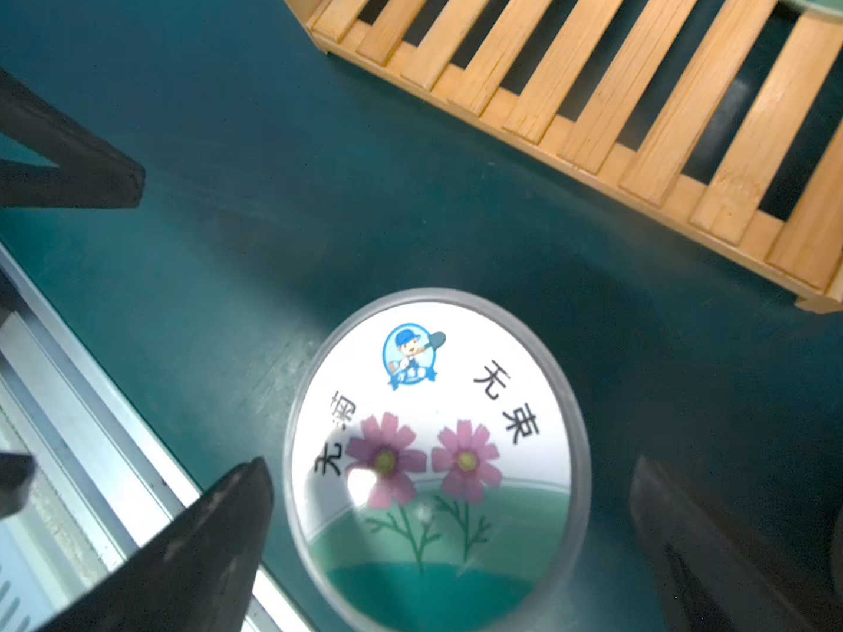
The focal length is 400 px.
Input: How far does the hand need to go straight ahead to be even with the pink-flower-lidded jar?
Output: Around 0.7cm
